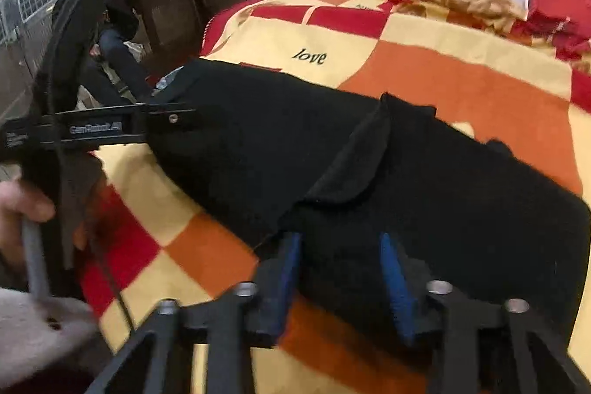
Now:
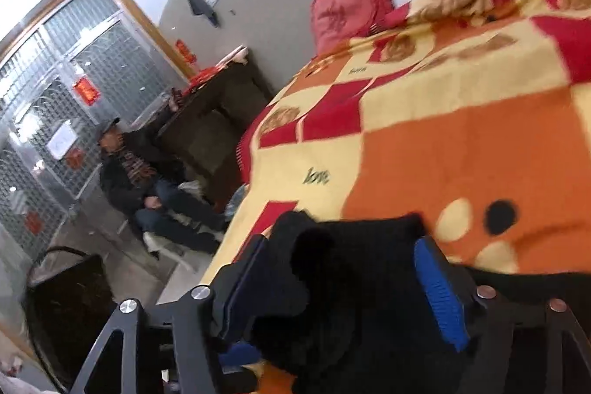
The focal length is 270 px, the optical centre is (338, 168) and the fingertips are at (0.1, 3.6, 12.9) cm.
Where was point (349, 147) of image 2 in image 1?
[358, 45]
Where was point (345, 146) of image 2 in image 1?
[354, 43]
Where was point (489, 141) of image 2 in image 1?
[497, 97]
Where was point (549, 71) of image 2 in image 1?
[558, 83]
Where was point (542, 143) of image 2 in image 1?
[538, 122]
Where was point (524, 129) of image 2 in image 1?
[527, 105]
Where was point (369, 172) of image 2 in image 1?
[371, 71]
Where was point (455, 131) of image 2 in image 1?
[470, 77]
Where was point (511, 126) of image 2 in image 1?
[517, 97]
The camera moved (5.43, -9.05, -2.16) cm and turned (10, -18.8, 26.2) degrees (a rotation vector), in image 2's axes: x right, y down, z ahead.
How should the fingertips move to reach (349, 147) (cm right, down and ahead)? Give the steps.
Match in image 1: (358, 45)
Lens distortion: too large to triangulate
Depth ≈ 33.5 cm
Right of the camera = (x − centre x) × depth ÷ focal length = (349 − 338) × 33.5 ÷ 270 = 1.4 cm
Down from the camera = (y − centre y) × depth ÷ focal length = (147 − 168) × 33.5 ÷ 270 = -2.6 cm
From the fingertips = (right, down, depth) − fingertips = (1.4, -2.6, 33.5) − (0.1, 3.6, 12.9) = (1.3, -6.2, 20.6) cm
If I closed now, would that point be between the fingertips? no
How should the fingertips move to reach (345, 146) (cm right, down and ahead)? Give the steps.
Match in image 1: (354, 43)
Lens distortion: too large to triangulate
Depth ≈ 34.1 cm
Right of the camera = (x − centre x) × depth ÷ focal length = (345 − 338) × 34.1 ÷ 270 = 0.9 cm
Down from the camera = (y − centre y) × depth ÷ focal length = (146 − 168) × 34.1 ÷ 270 = -2.8 cm
From the fingertips = (right, down, depth) − fingertips = (0.9, -2.8, 34.1) − (0.1, 3.6, 12.9) = (0.8, -6.4, 21.2) cm
If I closed now, would that point be between the fingertips? no
